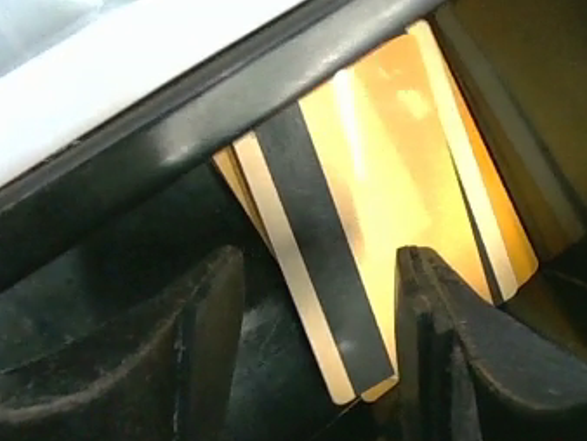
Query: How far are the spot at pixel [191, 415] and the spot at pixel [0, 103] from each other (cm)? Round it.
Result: Just about 5 centimeters.
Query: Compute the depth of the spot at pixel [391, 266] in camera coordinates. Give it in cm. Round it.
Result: I'd say 18 centimeters.
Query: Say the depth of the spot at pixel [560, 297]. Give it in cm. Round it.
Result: 19 centimeters or so.
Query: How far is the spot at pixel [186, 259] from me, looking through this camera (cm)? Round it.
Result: It's roughly 17 centimeters from the lens.
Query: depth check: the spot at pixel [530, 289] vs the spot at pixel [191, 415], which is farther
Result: Looks like the spot at pixel [530, 289].
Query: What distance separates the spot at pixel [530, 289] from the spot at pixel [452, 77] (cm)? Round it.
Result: 7 centimeters or so.
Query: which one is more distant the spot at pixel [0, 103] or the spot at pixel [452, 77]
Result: The spot at pixel [452, 77] is the more distant one.
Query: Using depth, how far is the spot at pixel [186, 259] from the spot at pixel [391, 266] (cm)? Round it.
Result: It comes to 5 centimeters.
